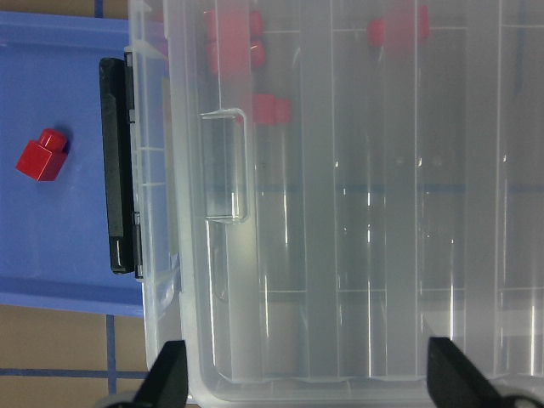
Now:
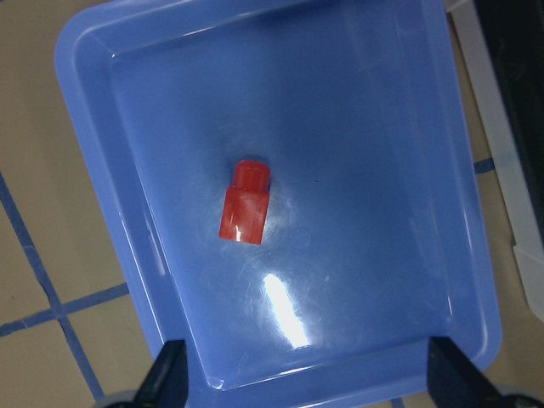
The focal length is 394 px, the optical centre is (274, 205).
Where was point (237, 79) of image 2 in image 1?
[69, 79]
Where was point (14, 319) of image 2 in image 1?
out of view
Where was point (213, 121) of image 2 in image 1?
[47, 99]
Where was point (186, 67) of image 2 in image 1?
[41, 62]
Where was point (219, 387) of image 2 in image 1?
out of view
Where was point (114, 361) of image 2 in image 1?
out of view
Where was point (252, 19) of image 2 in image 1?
[88, 48]
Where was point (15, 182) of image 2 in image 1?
out of view
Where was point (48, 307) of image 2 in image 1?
out of view
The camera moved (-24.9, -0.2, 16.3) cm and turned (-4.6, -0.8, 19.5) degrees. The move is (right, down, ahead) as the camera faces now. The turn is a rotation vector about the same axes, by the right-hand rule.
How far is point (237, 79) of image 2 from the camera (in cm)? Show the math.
Same point in image 1: (69, 79)
Lens distortion: small
Without the rotation = (69, 79) rotated by (4.6, 0.8, -19.5) degrees = (36, 122)
Shift in x = 36 - 237 = -201 px
Pixels from centre = 36 - 274 = -238 px
Depth = (focal length × move right - pixels from centre × move ahead) / shift = (394 × (-24.9) - (-238) × 16.3) / (-201) = (-9810.6 - (-3879.4)) / (-201) = -5931.2 / (-201) = 29.5 cm
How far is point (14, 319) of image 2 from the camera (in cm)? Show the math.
Same point in image 1: out of view, so can't triangulate
Estimated depth ≈ 32.4 cm
